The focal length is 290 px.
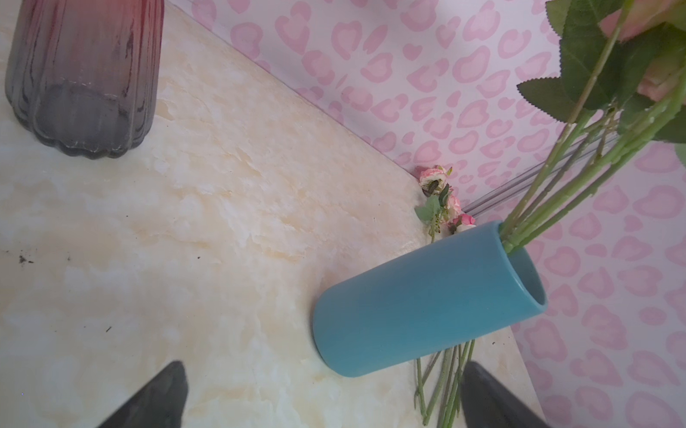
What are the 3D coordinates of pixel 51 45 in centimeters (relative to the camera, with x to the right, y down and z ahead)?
(-19.5, -10.6, 17.7)

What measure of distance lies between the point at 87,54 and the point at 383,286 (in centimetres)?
28.7

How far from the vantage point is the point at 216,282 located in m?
0.280

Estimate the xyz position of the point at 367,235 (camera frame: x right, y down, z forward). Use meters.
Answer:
(0.039, 0.035, 0.505)

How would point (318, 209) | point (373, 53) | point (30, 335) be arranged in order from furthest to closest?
1. point (373, 53)
2. point (318, 209)
3. point (30, 335)

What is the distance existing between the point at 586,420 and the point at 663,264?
0.340 meters

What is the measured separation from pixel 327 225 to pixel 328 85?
12.41 inches

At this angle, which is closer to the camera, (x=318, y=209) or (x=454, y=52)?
(x=318, y=209)

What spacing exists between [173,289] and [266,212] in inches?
5.75

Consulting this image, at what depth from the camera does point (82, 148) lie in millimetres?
235

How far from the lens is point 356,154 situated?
0.619m

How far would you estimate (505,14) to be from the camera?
55.0 centimetres

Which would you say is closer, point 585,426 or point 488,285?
point 488,285

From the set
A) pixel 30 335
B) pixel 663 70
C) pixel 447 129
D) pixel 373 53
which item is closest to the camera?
pixel 30 335

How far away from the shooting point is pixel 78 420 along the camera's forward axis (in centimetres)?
17.5

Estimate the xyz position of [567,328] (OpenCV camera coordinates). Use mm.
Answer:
(518, 251, 718)

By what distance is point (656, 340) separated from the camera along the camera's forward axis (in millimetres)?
619

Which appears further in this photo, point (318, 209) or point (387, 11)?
point (387, 11)

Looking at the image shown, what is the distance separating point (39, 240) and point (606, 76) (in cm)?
42.3

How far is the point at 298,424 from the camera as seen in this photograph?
0.274 metres

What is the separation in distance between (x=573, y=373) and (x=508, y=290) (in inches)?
26.52

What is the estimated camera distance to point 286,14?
49.9 centimetres

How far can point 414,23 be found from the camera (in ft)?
1.771
